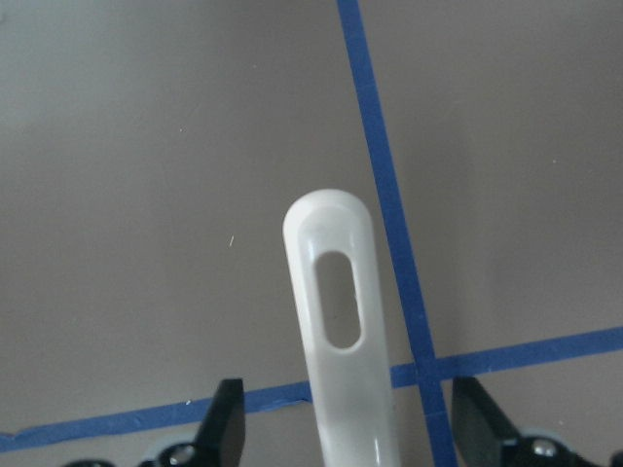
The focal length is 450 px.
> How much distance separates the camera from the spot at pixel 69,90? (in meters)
0.224 m.
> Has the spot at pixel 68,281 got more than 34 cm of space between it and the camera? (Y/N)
N.
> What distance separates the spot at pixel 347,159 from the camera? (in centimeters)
21.0 cm.
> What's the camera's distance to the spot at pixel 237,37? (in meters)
0.219 m.
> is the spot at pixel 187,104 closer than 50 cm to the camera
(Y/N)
Y.
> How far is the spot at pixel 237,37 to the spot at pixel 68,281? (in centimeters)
14.3 cm.
